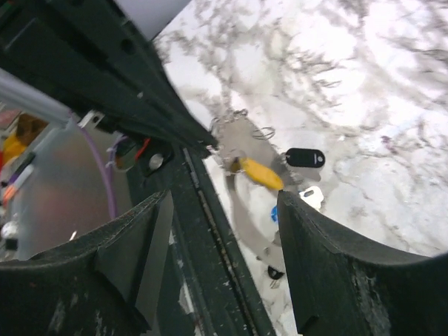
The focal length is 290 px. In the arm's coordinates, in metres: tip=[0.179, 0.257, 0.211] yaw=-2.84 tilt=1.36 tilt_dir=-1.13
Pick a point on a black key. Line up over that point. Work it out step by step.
Black key: pixel (304, 156)
Where the gripper would land: (331, 248)
Offset right in the image: about -0.015 m
Offset up in the image: about 0.108 m
Image right, in the arm's axes = (cos(yaw), sin(yaw)) = (cos(-2.84), sin(-2.84)) = (-0.955, -0.297)
Image up, in the arm's axes = (-sin(yaw), cos(yaw)) = (0.297, -0.955)
Move = offset right * image right + offset up * image up = -0.015 * (-0.955, -0.297) + 0.108 * (0.297, -0.955) = (0.046, -0.099) m
New position = tip + move = (0.179, 0.257) + (0.046, -0.099) = (0.225, 0.158) m
Length of the move = sqrt(0.046^2 + (-0.099)^2) = 0.109 m
Lined up before the move (within 0.02 m)? 0.109 >= 0.02, so no
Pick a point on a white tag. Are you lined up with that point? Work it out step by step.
White tag: pixel (312, 197)
Where the gripper would land: (331, 248)
Offset right in the image: about -0.012 m
Offset up in the image: about 0.057 m
Image right, in the arm's axes = (cos(yaw), sin(yaw)) = (cos(-2.84), sin(-2.84)) = (-0.955, -0.297)
Image up, in the arm's axes = (-sin(yaw), cos(yaw)) = (0.297, -0.955)
Move = offset right * image right + offset up * image up = -0.012 * (-0.955, -0.297) + 0.057 * (0.297, -0.955) = (0.028, -0.051) m
New position = tip + move = (0.179, 0.257) + (0.028, -0.051) = (0.207, 0.206) m
Length of the move = sqrt(0.028^2 + (-0.051)^2) = 0.058 m
Lined up (within 0.02 m)? 0.058 >= 0.02, so no
